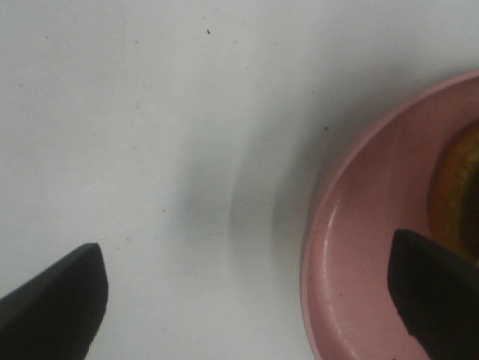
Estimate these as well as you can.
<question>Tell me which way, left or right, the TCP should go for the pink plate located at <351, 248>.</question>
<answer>right</answer>
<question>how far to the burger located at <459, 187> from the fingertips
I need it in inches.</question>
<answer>approx. 5.2 in</answer>
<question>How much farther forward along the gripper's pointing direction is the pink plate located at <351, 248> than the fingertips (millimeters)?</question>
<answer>approx. 75 mm</answer>
